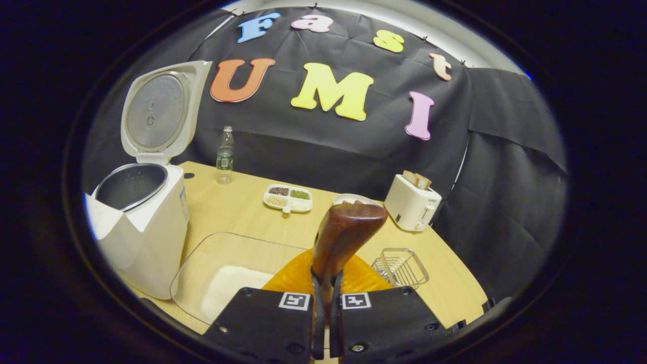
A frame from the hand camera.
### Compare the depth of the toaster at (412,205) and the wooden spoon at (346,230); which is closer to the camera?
the wooden spoon

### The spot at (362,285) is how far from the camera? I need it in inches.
approx. 3.2 in

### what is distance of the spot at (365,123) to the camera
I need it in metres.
approx. 0.691 m

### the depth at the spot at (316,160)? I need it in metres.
approx. 0.718 m

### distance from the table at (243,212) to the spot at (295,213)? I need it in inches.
approx. 5.9 in

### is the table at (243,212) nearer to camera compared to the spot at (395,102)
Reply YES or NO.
YES

